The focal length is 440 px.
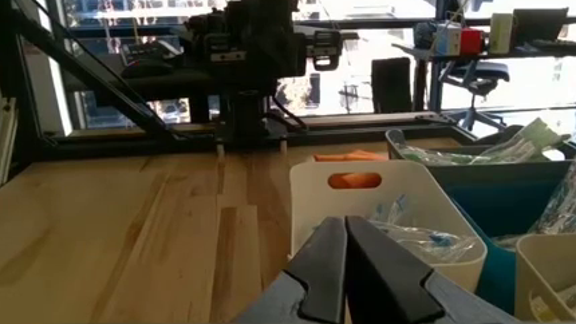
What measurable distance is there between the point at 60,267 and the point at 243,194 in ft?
0.720

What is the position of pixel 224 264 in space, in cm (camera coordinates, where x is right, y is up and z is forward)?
(-6.0, -9.7, 41.5)

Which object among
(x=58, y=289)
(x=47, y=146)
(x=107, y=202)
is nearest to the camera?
(x=58, y=289)

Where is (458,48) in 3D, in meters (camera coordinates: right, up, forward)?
(0.969, 0.641, 2.397)

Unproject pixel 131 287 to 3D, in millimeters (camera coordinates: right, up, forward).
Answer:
(-136, -109, 386)

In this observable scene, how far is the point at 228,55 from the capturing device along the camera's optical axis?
22.02 inches

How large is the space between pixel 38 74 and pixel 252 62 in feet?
1.240

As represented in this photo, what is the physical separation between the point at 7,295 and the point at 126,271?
0.314ft

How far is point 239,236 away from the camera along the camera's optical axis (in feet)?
1.517

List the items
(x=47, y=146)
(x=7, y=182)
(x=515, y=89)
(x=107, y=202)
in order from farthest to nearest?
(x=515, y=89) → (x=47, y=146) → (x=7, y=182) → (x=107, y=202)

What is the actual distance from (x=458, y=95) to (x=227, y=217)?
11.839 feet

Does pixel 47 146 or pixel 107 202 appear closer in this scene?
pixel 107 202

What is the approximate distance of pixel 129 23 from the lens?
349.7 centimetres

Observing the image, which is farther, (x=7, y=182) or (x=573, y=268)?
(x=7, y=182)

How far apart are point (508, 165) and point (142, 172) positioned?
1.596ft

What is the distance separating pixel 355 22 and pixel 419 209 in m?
3.403

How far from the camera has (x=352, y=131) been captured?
2.542 feet

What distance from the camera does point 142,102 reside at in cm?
73.7

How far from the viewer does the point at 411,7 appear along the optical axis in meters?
3.538

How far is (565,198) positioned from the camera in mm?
393

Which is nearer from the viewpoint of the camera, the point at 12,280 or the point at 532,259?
the point at 532,259

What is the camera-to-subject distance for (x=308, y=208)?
0.460 meters

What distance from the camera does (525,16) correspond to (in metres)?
2.472
